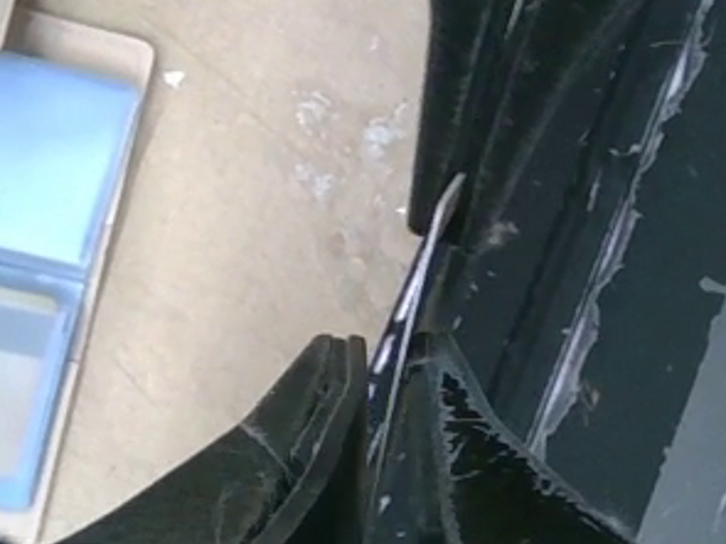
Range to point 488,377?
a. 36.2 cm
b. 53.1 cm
a

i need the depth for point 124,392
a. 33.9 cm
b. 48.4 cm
a

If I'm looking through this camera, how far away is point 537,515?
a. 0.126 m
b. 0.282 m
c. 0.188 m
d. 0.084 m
d

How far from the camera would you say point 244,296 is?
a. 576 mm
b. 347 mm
b

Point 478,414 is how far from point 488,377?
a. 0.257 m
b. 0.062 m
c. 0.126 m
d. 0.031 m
a

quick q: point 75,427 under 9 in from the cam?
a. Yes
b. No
b

